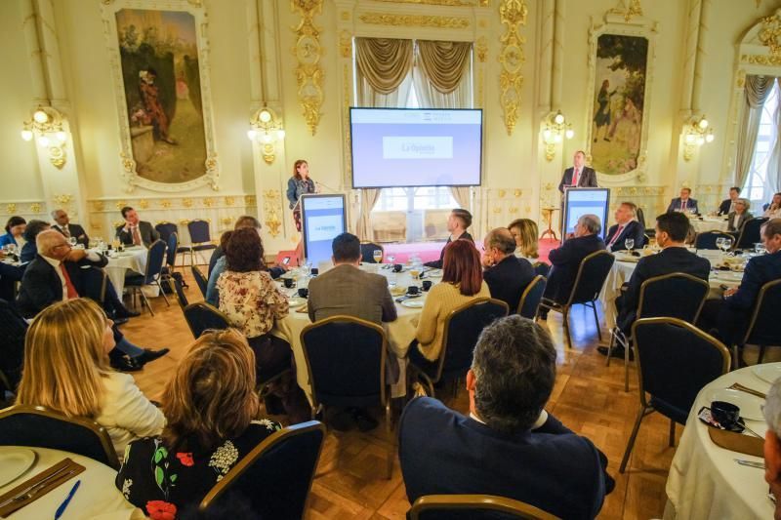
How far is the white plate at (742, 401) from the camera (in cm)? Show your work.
Endpoints: (708, 399), (762, 418)
Actual span ≈ 21.5 cm
Span in the image = √((762 - 708)² + (418 - 399)²) = 57 px
Focal length ≈ 430 px
Distance from the camera = focal length · actual span / span in the image = 430 · 21.5 / 57 = 162.2 cm
